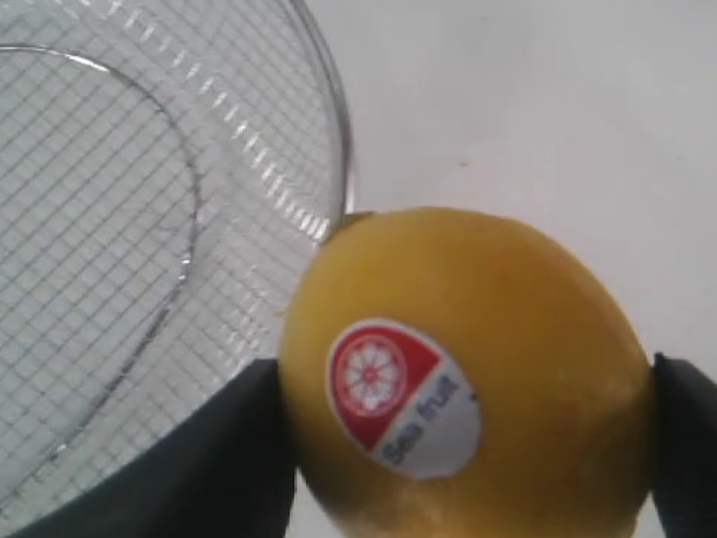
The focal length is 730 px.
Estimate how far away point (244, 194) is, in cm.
25.5
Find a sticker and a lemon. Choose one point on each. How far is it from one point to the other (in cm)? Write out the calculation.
Sticker: pixel (401, 398), depth ≈ 9.2 cm
Lemon: pixel (467, 382), depth ≈ 9.2 cm
Gap across the image ≈ 0.9 cm
Depth gap = 9.2 - 9.2 = 0.0 cm
Total distance = sqrt(gap across the image^2 + depth gap^2) = sqrt(0.9^2 + 0.0^2) = 0.9 cm
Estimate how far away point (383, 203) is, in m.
0.280
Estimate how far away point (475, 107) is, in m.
0.299
